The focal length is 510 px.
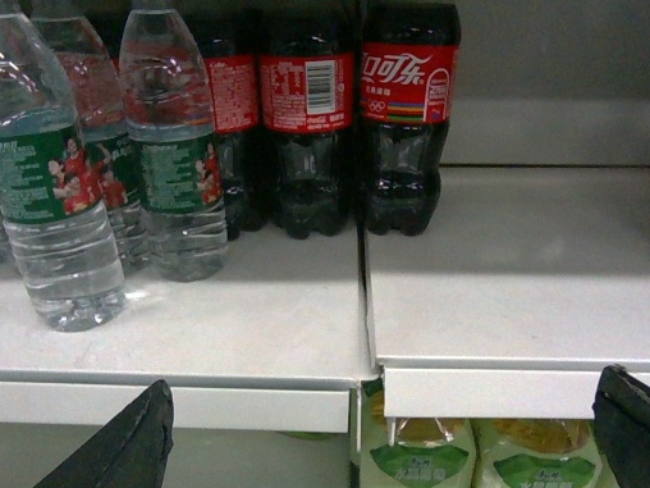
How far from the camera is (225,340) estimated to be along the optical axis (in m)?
0.35

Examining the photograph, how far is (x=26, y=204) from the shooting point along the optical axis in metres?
0.31

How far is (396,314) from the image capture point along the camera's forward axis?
355mm

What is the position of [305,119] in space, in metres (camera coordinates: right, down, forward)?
(-0.016, -0.099, 0.417)

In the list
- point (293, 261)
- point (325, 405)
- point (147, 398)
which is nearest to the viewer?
point (147, 398)

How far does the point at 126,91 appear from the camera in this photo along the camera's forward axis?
35.8cm

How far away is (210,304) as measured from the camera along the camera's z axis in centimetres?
38.8

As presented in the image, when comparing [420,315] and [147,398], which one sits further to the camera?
[420,315]

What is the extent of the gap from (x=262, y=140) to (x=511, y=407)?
0.29 m

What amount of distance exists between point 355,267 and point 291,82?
15.7 cm

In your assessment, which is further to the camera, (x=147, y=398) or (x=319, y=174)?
(x=319, y=174)

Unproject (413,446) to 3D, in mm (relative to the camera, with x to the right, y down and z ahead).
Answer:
(69, 158, 388)

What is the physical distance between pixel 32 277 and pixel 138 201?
0.10m

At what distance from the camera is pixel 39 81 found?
0.29m

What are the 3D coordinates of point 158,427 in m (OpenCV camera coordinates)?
(-0.030, 0.033, 0.090)

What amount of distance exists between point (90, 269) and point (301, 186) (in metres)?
0.19

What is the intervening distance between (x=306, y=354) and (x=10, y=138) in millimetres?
215

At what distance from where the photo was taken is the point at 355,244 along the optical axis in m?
0.47

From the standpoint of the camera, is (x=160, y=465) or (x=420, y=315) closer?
(x=160, y=465)

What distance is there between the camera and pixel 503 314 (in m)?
0.35

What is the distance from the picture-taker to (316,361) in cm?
32.9

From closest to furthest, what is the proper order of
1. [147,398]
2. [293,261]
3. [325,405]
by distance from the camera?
1. [147,398]
2. [325,405]
3. [293,261]

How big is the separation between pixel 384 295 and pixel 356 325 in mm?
35
